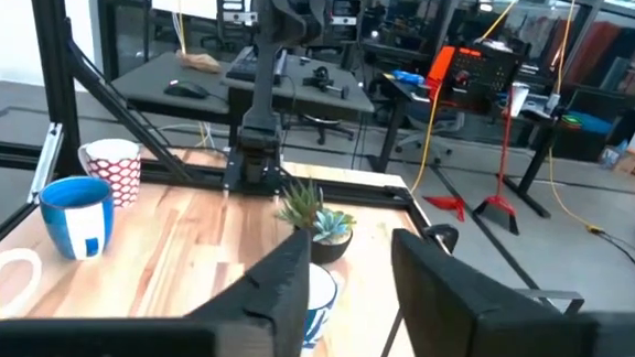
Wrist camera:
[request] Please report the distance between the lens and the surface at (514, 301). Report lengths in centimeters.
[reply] 6.3 centimeters
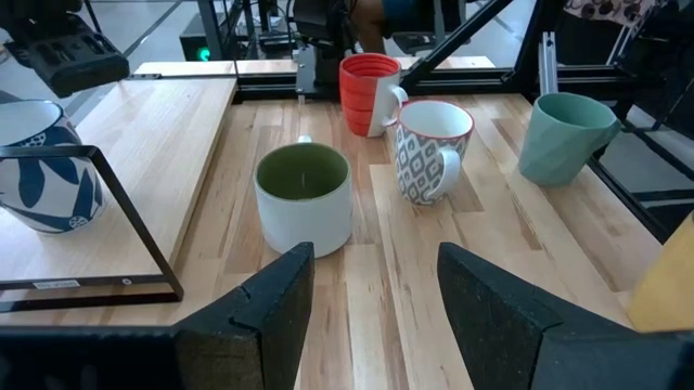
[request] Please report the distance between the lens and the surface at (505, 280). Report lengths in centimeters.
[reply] 7.8 centimeters
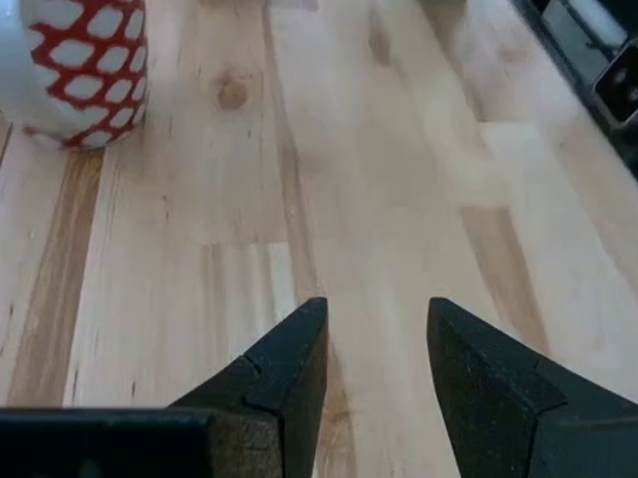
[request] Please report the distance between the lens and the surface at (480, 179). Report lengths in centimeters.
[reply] 26.5 centimeters
